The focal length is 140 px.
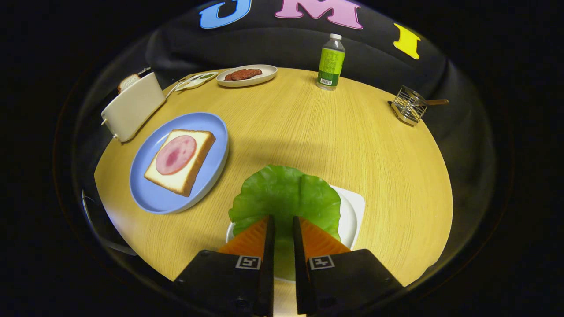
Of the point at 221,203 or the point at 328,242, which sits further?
the point at 221,203

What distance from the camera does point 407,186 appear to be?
0.600 ft

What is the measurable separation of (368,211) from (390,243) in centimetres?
7.4

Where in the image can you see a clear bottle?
(331, 62)

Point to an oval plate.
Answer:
(267, 74)

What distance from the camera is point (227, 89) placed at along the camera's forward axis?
13.38 inches

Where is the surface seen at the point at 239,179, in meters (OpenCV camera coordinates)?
(-0.062, 0.023, 0.187)

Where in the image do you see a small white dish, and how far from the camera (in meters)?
(196, 81), 0.378 meters

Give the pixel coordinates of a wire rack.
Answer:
(410, 105)

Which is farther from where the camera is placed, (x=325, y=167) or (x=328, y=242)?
(x=325, y=167)

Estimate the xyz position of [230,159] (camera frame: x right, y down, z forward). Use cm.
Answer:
(-8.3, -0.9, 20.6)

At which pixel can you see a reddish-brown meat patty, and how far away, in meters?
[243,74], 0.358 meters

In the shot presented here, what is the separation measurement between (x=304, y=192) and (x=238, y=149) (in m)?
0.129

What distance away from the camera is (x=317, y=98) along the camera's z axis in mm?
312

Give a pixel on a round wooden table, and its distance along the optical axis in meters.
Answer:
(308, 132), 0.240 meters

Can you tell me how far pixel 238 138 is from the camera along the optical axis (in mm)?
229

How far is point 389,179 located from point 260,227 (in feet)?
0.684

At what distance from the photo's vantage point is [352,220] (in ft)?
0.488

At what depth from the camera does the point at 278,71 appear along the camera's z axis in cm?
43.2

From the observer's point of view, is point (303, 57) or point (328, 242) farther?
point (303, 57)

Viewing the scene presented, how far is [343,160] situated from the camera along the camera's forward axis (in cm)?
21.0

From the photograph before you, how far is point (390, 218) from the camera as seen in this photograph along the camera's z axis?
0.505ft

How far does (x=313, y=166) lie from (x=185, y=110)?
35.5 centimetres
